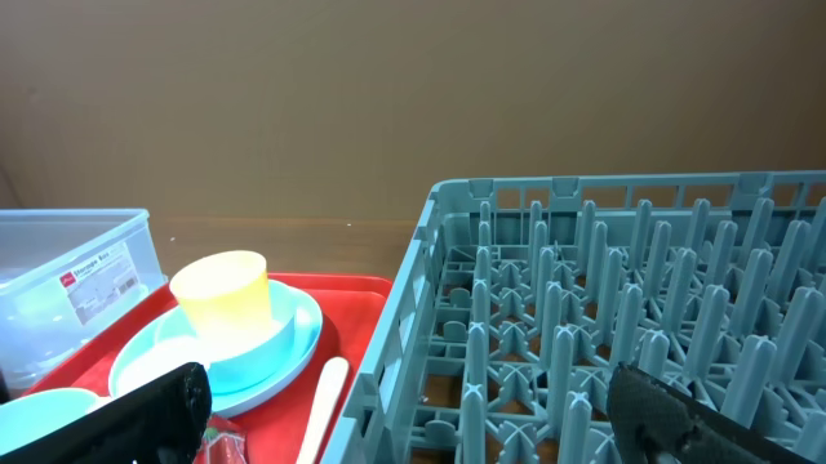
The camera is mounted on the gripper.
Scrolling through this picture from its lower end, which of the spoon at (328, 386) or the yellow cup at (221, 290) do you come across first?
Options: the yellow cup | the spoon
Answer: the spoon
Turning the picture 90 degrees clockwise into portrait, which half would hold the yellow cup at (221, 290), the top or bottom?
Options: top | bottom
Answer: top
